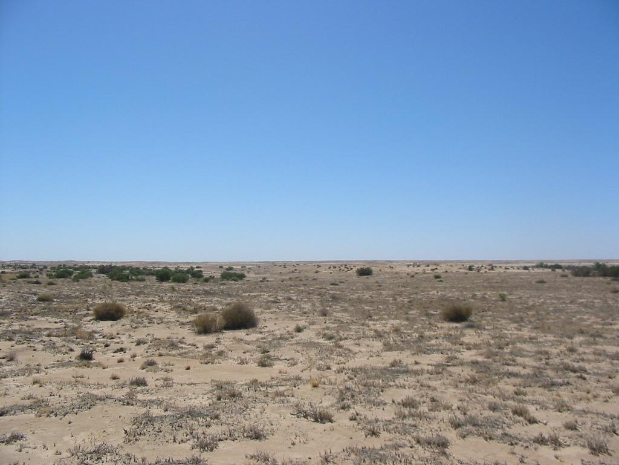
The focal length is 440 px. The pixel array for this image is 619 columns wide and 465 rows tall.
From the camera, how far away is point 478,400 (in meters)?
10.4

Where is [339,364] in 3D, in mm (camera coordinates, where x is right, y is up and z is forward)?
(979, -4321, 14359)

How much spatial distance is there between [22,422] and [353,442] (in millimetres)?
6632

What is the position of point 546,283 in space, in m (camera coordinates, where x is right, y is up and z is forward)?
(27.67, -5.89, 51.19)

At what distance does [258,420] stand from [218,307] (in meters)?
21.0

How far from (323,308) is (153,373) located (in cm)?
1659

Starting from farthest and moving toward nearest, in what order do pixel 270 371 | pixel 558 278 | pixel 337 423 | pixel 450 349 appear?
pixel 558 278 > pixel 450 349 > pixel 270 371 > pixel 337 423

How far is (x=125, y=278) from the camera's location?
5344cm

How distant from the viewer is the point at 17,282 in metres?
42.9

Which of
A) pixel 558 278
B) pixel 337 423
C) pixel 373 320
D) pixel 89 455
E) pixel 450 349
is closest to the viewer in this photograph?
pixel 89 455

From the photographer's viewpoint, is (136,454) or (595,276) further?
(595,276)

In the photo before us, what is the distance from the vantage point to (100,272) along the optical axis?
73.1 m

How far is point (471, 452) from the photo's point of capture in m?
7.54

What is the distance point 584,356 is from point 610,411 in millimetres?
6218

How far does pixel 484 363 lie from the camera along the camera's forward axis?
14180 millimetres

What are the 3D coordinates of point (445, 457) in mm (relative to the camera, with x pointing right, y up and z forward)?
(2275, -3748, 7324)

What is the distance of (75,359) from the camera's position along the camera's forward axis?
49.5 ft

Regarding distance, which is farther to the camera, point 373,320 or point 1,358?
point 373,320

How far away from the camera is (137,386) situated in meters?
11.9

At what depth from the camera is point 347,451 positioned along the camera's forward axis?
7574 millimetres

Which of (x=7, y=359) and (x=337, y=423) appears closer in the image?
(x=337, y=423)

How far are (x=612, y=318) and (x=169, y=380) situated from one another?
22.7 metres

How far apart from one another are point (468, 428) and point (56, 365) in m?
12.5
